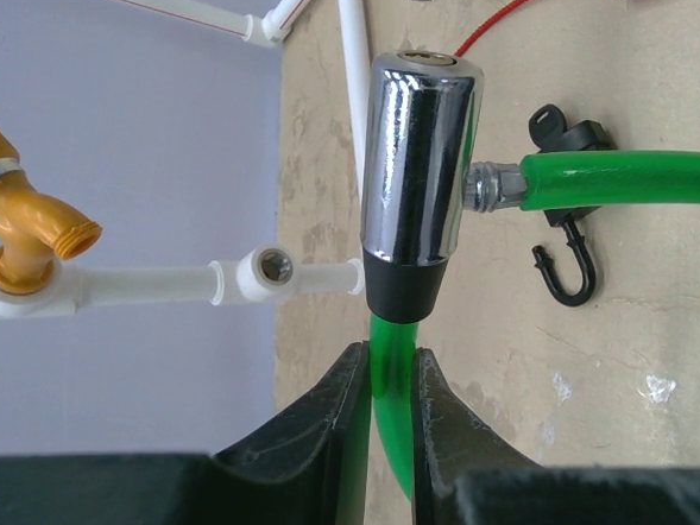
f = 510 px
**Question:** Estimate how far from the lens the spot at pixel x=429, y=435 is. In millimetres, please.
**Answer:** 81 mm.

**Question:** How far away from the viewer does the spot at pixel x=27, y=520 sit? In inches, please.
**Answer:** 1.3 in.

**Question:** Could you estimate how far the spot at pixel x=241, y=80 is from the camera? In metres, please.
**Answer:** 0.713 m.

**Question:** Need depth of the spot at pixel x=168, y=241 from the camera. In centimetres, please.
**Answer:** 66.9 cm.

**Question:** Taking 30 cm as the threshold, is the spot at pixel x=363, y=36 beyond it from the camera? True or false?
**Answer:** True.

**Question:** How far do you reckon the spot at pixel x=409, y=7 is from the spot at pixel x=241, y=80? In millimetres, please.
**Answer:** 303 mm.

